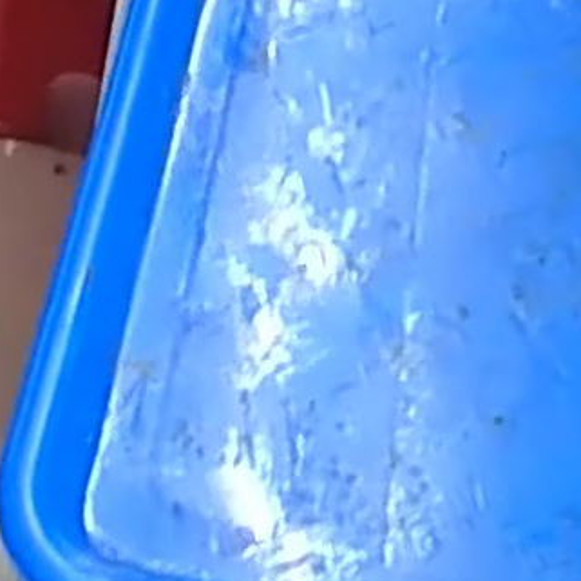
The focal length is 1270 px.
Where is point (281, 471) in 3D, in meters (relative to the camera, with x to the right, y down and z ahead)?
(-0.003, 0.046, 0.329)

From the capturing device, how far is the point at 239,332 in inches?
13.57

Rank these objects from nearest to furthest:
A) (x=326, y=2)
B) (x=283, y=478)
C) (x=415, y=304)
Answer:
(x=283, y=478), (x=415, y=304), (x=326, y=2)

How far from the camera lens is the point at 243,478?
1.067ft

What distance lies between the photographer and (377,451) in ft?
1.11

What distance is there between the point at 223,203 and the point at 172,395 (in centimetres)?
6.4

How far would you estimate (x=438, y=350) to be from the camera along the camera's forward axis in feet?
1.17

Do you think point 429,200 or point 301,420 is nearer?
point 301,420

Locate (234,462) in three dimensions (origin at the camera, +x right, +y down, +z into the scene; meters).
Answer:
(-0.014, 0.043, 0.326)

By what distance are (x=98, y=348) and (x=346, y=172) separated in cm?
9.9

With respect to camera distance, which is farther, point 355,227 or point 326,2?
point 326,2

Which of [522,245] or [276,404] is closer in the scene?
[276,404]

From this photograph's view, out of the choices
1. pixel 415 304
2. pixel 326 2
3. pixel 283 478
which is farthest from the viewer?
pixel 326 2

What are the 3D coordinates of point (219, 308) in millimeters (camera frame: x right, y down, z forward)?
(-19, 5, 347)

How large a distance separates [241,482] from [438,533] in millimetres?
51

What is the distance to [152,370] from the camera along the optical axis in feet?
1.09

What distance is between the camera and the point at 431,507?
334 millimetres

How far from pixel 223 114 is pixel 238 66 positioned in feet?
0.07

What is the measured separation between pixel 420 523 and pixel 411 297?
0.215ft

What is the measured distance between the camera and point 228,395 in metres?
0.33

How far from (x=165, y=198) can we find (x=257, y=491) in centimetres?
8.7

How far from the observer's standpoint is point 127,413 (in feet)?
1.06

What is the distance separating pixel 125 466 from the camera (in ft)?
1.04
